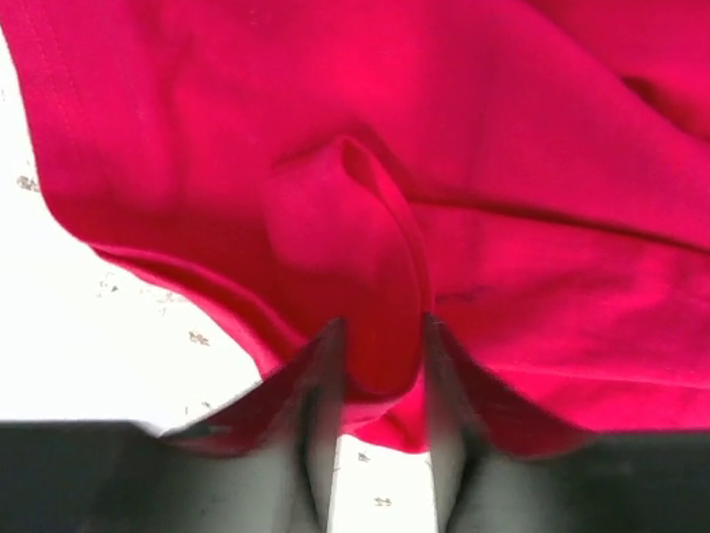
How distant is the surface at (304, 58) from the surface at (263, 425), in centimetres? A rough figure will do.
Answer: 11 cm
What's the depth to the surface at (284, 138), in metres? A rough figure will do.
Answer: 0.17 m
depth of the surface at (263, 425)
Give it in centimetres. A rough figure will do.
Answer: 8 cm
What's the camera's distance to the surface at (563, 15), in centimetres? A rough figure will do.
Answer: 13 cm
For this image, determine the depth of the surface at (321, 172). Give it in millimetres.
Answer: 158 mm
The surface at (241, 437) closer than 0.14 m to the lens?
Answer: Yes
